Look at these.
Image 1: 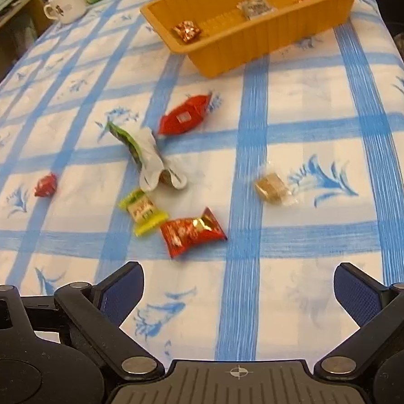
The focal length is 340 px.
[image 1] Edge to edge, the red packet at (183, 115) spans 0.030 m.
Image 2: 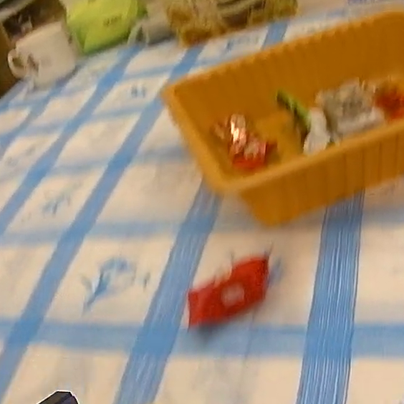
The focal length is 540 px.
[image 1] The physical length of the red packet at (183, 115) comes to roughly 0.062 m.
